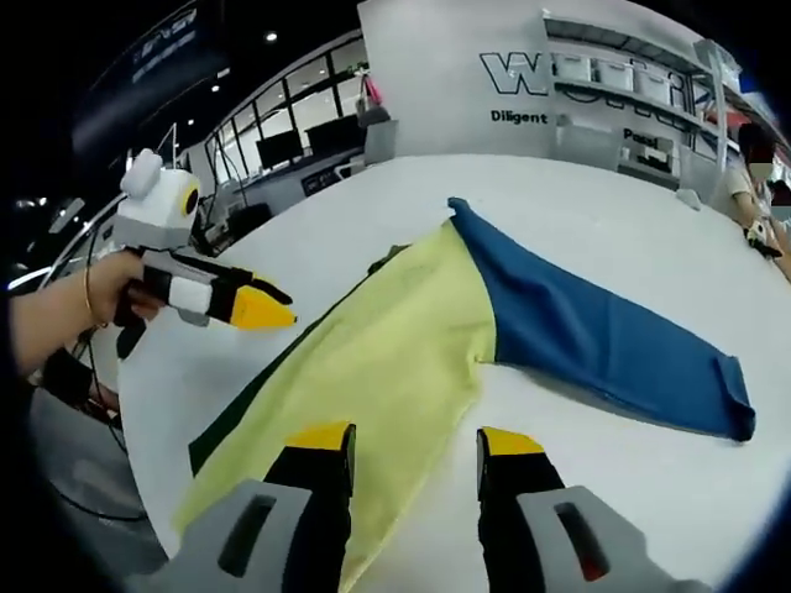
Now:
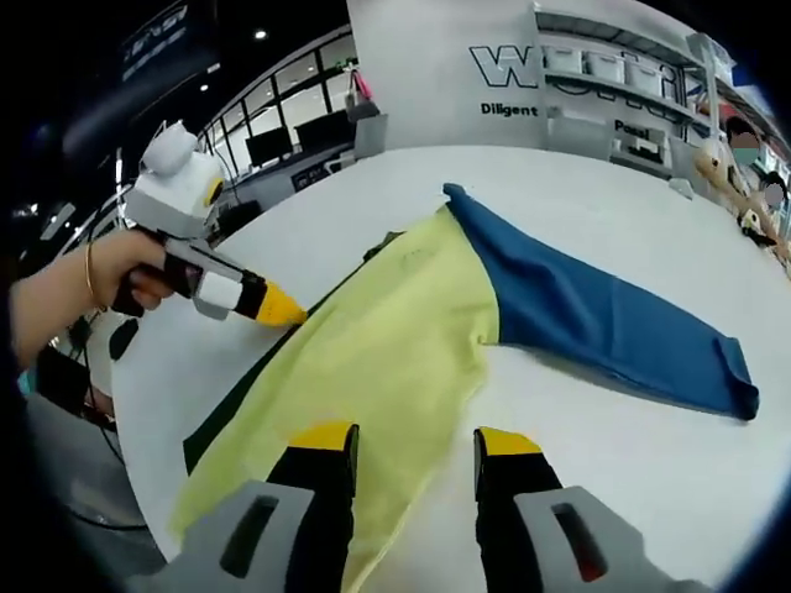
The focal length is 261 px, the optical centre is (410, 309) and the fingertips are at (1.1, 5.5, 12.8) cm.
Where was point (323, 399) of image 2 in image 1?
[323, 411]
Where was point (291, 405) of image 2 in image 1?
[293, 413]
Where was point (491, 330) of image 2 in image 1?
[487, 348]
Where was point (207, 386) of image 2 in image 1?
[211, 392]
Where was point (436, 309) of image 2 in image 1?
[435, 326]
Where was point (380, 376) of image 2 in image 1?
[378, 388]
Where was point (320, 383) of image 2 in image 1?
[323, 393]
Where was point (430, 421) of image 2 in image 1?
[425, 433]
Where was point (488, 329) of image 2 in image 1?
[485, 347]
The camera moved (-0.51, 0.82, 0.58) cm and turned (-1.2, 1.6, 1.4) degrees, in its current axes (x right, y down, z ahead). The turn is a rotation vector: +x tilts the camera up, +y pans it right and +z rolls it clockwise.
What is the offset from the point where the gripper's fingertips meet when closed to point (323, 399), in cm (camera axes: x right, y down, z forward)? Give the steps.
In image 1: (323, 411)
Lens distortion: small
Without the rotation = (323, 411) rotated by (1.2, -1.6, -1.4) degrees = (318, 408)
Disparity in y = 408 − 399 = 9 px, too small to triangulate
Estimated depth ≈ 14.0 cm
Right of the camera ≈ -5.1 cm
Down from the camera ≈ 5.3 cm
Offset = (right, down, depth) − fingertips = (-5.1, 5.3, 14.0) − (1.1, 5.5, 12.8) = (-6.2, -0.2, 1.2) cm
If I closed now, would that point be between the fingertips? no
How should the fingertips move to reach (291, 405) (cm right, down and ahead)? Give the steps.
In image 1: (293, 413)
Lens distortion: too large to triangulate
Estimated depth ≈ 13.7 cm
Right of the camera ≈ -7.1 cm
Down from the camera ≈ 5.8 cm
Offset = (right, down, depth) − fingertips = (-7.1, 5.8, 13.7) − (1.1, 5.5, 12.8) = (-8.2, 0.3, 0.9) cm
If I closed now, would that point be between the fingertips? no
